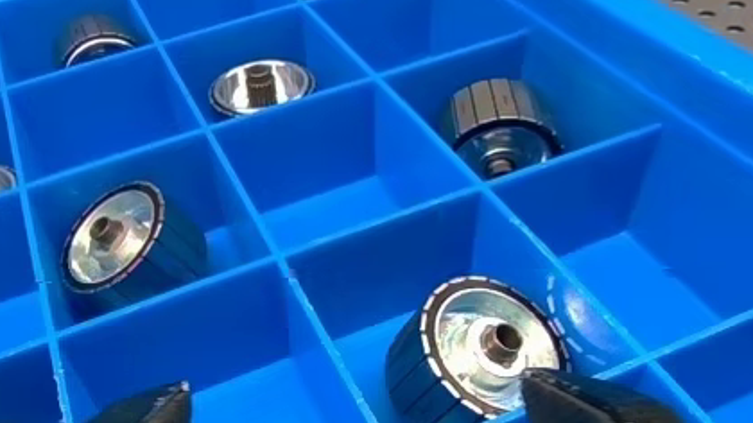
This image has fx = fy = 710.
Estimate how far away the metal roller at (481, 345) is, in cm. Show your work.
Actual size ≈ 4.3 cm
Edge pixels: (400, 414), (531, 303)
Apparent size = √((531 − 400)² + (414 − 303)²) = 172 px
Depth = focal length × actual size / apparent size = 710 × 4.3 / 172 = 17.8 cm
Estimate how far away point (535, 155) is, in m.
0.21
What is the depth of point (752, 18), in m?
0.34
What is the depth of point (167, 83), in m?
0.24
